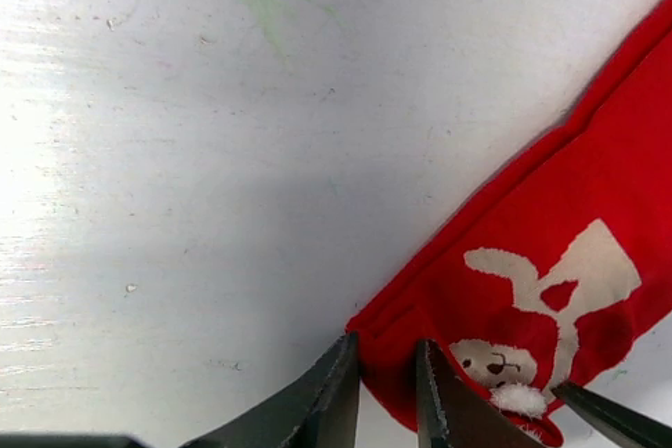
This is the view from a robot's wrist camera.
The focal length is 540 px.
Question: The red sock: how far in front of the fingers, along the direction the hand points?
Answer: 1.3 inches

Question: Are the gripper and the red sock aligned to within 2 inches? Write 1 for yes and 0 for no.
Answer: 0

